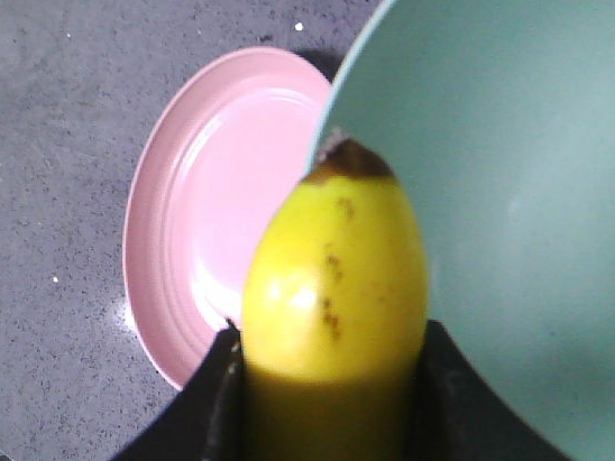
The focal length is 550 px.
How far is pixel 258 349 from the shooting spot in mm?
93

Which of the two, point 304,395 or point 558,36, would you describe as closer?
point 304,395

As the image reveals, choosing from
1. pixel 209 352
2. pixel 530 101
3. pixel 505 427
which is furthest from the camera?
pixel 530 101

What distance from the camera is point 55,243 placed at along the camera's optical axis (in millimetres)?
505

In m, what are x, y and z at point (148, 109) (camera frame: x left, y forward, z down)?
(0.128, 0.442, -0.098)

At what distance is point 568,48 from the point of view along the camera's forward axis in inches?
7.26

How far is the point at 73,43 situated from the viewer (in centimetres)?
55.9

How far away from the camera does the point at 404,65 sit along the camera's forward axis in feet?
0.620

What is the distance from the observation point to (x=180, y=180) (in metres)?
0.382

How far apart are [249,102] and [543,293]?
0.208 meters

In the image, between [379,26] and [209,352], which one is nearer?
[209,352]

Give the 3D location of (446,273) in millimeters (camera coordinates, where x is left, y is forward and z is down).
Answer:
(-54, 216, 17)

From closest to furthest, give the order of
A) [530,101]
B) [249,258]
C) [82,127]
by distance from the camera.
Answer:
[530,101] < [249,258] < [82,127]

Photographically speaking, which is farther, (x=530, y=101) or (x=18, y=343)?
(x=18, y=343)

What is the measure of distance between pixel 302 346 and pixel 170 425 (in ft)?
0.074

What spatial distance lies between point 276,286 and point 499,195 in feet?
0.482

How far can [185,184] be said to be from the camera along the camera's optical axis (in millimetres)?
379

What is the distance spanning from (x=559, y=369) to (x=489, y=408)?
135 millimetres

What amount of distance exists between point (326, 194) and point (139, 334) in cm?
28.9

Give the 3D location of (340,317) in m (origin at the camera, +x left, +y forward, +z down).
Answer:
(-0.005, 0.087, 0.014)

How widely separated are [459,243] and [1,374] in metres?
0.487

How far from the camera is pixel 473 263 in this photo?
0.215m

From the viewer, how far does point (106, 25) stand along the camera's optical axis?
51.7cm
